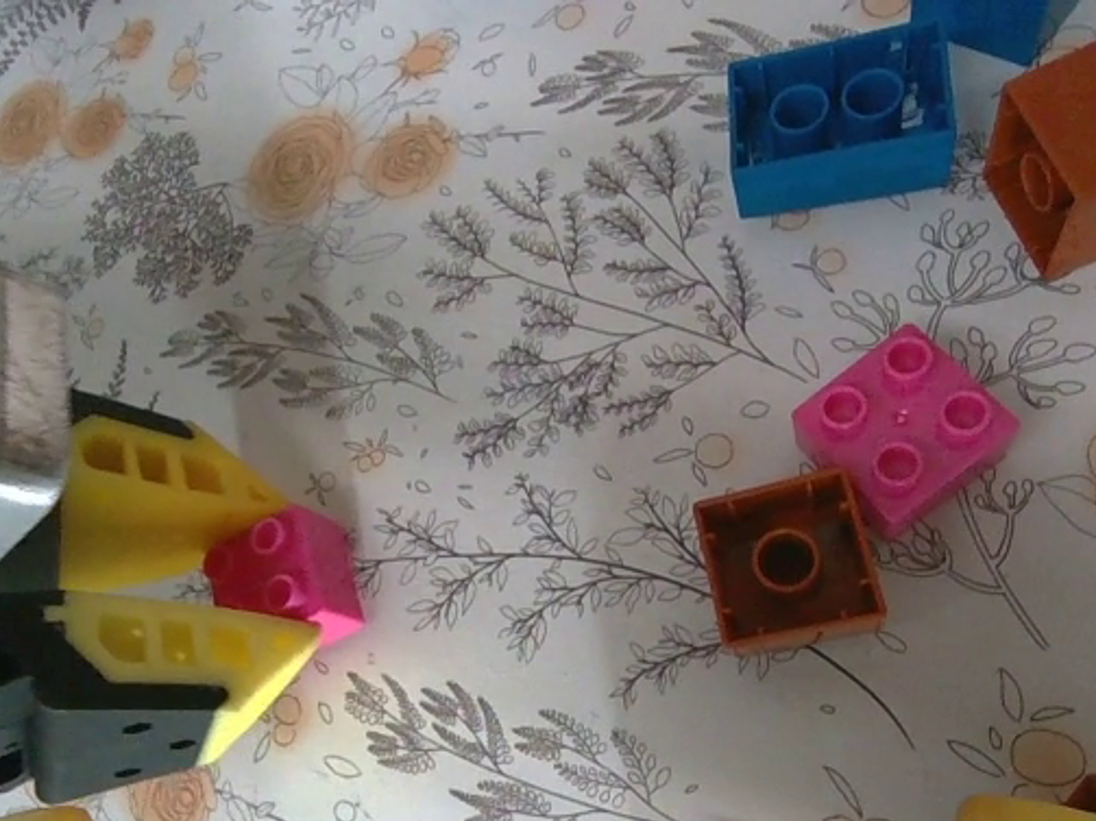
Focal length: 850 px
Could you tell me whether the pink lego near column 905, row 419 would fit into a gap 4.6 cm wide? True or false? true
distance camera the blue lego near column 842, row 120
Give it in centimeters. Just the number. 19.6
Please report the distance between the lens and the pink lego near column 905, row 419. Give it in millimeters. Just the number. 172
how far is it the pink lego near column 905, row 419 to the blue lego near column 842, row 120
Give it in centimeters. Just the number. 7.6
